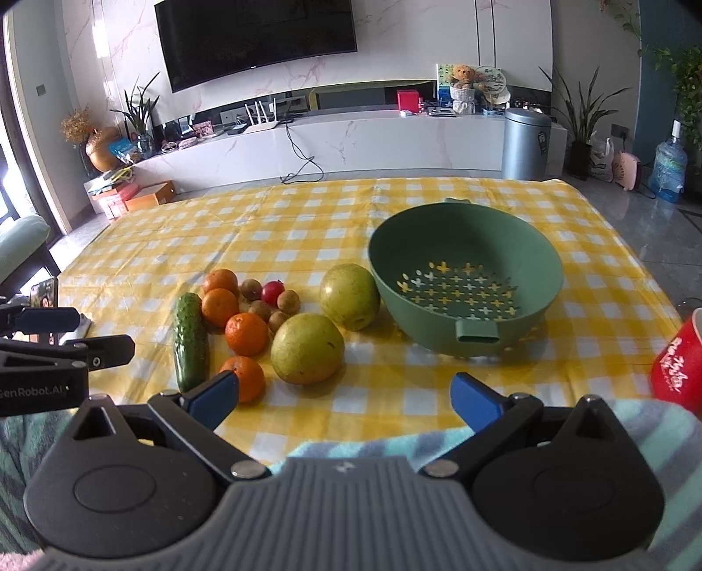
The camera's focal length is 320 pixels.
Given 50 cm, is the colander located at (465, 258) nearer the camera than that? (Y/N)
Y.

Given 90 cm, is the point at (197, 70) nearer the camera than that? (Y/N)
N.

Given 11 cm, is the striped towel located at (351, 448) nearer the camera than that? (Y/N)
N.

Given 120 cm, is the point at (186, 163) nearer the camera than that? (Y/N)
N.

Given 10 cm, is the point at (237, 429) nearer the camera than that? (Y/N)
N.

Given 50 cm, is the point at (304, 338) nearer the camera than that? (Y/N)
Y.

